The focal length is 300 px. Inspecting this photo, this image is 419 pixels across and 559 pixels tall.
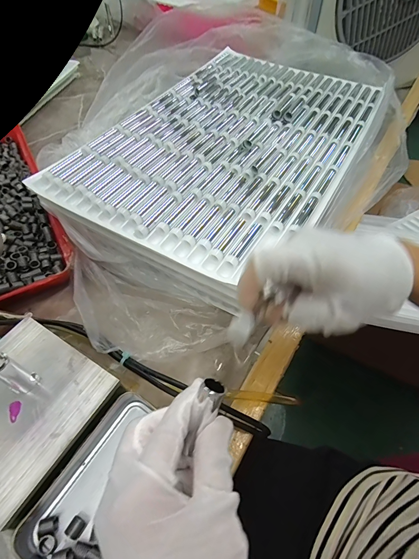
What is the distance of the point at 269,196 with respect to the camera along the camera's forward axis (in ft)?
1.16

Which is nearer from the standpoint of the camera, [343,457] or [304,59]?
[343,457]

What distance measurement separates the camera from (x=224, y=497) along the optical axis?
15.9 cm

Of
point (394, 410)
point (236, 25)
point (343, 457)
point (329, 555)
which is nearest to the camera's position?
point (329, 555)

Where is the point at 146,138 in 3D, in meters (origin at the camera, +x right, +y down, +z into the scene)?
(-0.087, -0.197, 0.425)

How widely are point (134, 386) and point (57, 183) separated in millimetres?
256

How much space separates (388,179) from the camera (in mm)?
462

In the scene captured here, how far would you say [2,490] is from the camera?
22.0cm

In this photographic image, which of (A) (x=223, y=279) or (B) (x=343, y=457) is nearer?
(A) (x=223, y=279)

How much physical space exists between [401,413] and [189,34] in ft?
3.78

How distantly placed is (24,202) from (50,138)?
9.17 inches

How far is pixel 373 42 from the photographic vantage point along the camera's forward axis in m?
0.60

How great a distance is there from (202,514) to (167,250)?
22.3cm

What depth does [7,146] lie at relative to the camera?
0.54 meters

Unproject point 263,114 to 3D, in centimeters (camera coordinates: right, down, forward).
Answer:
(8.2, -25.1, 46.3)

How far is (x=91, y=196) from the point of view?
354 millimetres

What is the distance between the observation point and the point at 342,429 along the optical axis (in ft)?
2.89

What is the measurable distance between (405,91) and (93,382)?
2.810 feet

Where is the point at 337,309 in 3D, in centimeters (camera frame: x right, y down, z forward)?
(8.7, 2.1, 20.7)

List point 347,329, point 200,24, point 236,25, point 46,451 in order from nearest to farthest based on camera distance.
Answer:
point 347,329 → point 46,451 → point 236,25 → point 200,24

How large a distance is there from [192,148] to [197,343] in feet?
0.84

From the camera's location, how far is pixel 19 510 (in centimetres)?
21.7
